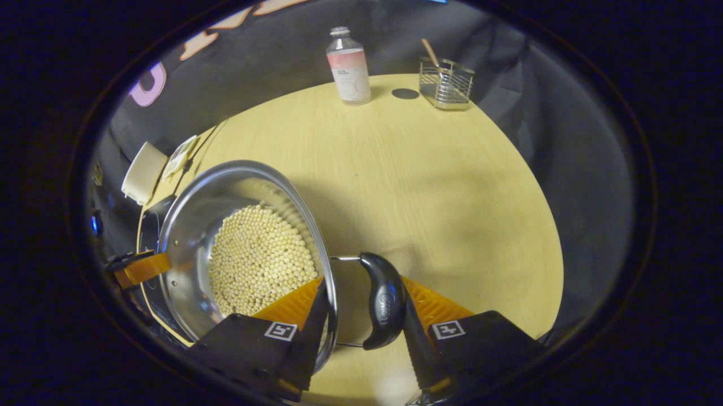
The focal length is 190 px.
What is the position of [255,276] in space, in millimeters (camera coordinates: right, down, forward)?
(-132, 96, 181)

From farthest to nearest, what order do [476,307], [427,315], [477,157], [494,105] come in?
[494,105] > [477,157] > [476,307] > [427,315]

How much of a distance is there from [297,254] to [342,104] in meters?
0.323

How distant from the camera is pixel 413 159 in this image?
0.226 meters

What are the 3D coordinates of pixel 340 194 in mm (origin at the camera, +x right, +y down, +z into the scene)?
(-26, -18, 215)

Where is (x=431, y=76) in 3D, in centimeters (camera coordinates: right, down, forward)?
(12.5, -27.1, 22.9)

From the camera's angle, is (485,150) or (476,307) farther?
(485,150)

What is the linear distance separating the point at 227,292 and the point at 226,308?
0.087 feet

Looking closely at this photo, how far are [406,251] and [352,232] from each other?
0.202 ft

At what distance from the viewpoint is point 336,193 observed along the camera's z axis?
0.708 ft

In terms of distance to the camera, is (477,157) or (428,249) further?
(477,157)

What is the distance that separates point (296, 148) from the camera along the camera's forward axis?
26.2 cm

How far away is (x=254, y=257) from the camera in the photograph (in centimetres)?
19.1

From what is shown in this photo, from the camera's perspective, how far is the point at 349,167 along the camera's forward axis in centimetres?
23.1

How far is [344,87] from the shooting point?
25.7 cm

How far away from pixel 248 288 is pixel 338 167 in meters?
0.216

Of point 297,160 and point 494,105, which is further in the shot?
point 494,105

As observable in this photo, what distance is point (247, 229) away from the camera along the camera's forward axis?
0.204m

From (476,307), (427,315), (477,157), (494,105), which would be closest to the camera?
(427,315)

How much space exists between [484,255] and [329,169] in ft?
0.745

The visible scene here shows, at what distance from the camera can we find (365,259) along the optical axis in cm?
12.3

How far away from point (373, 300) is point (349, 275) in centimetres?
7.3

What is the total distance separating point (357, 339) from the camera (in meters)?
0.141
